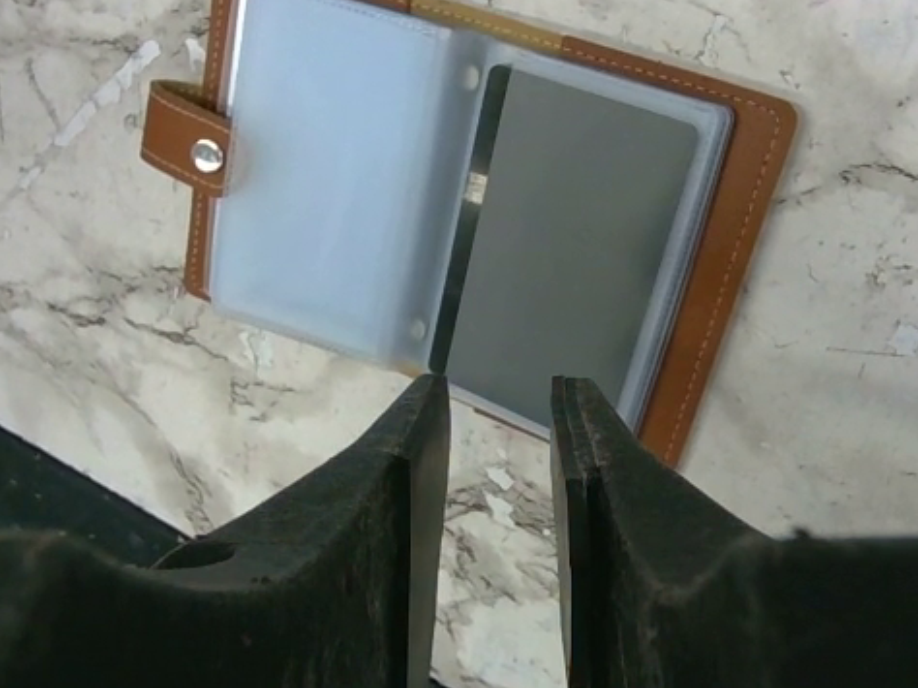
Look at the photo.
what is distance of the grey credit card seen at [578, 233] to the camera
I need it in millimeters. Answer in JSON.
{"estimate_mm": 202}
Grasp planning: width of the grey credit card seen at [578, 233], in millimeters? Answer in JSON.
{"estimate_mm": 47}
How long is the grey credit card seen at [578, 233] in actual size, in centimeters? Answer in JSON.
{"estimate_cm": 8.4}
